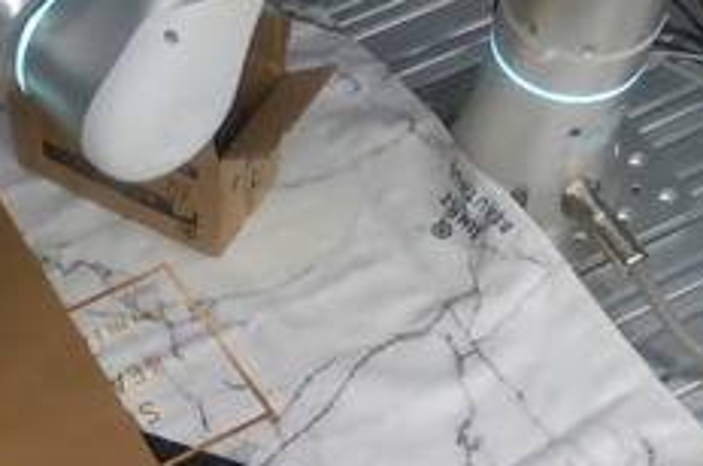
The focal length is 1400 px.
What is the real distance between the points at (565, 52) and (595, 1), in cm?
5.5
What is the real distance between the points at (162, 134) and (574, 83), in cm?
45.9
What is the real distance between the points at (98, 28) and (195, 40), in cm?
5.1
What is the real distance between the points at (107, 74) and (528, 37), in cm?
46.1
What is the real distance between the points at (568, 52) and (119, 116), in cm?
46.6
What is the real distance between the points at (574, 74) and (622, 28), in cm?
5.3
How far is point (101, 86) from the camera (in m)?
0.720
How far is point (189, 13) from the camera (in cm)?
69.8
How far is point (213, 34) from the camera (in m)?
0.713
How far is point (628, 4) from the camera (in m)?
1.001
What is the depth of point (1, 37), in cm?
74.4
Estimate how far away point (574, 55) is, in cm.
104.6
